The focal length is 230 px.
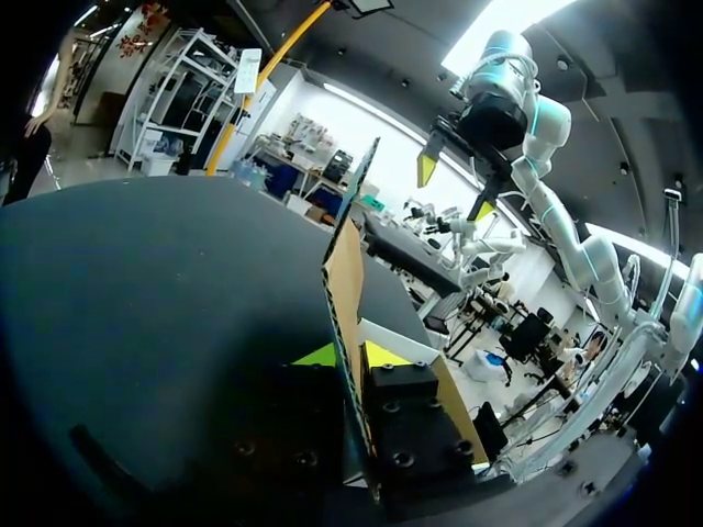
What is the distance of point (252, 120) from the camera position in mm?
3563

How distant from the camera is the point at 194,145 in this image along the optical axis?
8.480ft

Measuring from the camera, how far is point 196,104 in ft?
7.239

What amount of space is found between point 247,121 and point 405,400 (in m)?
4.702

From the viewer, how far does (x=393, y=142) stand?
445.7 centimetres

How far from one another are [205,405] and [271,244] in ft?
1.093

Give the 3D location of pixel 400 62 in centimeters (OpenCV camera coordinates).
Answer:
(83.6, -348.6, 297.0)

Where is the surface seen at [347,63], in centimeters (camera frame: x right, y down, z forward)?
(-11.9, -405.3, 356.8)

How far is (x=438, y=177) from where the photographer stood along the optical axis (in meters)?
4.599

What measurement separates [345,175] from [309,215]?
3.828 feet

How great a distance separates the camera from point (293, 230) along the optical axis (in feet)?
1.841

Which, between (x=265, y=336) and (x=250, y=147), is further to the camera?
(x=250, y=147)

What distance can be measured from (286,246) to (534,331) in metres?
3.470

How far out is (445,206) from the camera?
15.535ft

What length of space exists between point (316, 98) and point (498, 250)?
15.852 ft

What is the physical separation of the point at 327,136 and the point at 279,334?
499.0 centimetres

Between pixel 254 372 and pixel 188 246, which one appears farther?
pixel 188 246

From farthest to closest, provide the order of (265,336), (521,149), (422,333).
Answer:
1. (521,149)
2. (422,333)
3. (265,336)

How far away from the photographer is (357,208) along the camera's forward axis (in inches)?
175.92

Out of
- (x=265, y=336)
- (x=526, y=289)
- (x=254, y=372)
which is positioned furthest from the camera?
(x=526, y=289)

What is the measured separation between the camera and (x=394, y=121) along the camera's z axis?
4173 mm

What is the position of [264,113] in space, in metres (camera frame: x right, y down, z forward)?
(-1.787, -2.892, 3.753)

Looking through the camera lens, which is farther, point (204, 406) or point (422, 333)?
point (422, 333)
